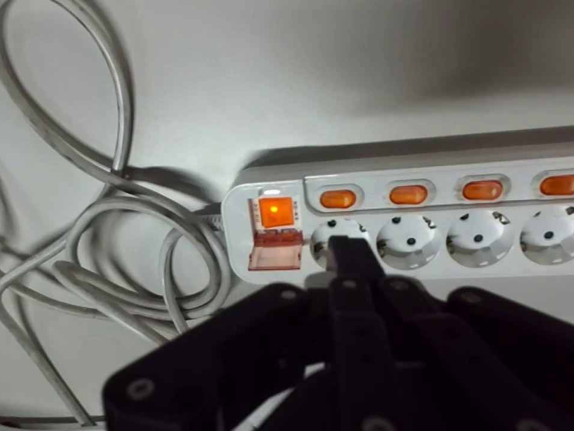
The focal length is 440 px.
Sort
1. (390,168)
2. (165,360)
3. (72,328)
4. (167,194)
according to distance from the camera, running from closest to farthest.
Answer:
(165,360) → (390,168) → (167,194) → (72,328)

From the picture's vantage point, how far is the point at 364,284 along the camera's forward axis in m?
0.130

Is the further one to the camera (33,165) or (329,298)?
(33,165)

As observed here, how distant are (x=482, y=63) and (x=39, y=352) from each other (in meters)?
0.432

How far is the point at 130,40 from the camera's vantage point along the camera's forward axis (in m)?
0.284

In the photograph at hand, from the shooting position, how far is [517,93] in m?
0.275

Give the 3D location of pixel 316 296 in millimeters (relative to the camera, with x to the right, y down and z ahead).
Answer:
(9, 24, 132)

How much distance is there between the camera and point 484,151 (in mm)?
277

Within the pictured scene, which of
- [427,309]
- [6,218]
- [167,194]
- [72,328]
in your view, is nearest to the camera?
[427,309]

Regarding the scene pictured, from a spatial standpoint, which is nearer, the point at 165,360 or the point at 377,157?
the point at 165,360

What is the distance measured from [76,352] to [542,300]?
395mm

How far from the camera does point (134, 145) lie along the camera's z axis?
1.024 feet

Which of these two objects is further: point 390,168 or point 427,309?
point 390,168

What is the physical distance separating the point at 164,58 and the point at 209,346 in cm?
23.9

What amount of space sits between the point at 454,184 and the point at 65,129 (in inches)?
10.53

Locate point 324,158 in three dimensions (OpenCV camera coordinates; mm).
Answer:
(26, -39, 303)

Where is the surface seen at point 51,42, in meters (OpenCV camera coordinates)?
(-0.157, -0.116, 0.288)

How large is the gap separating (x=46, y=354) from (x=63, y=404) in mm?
65

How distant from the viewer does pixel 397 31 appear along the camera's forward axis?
0.267 m

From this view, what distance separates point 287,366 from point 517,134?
23.7 centimetres

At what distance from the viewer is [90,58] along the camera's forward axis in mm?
290

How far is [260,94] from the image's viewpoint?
11.40 inches

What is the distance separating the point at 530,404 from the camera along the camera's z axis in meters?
0.076
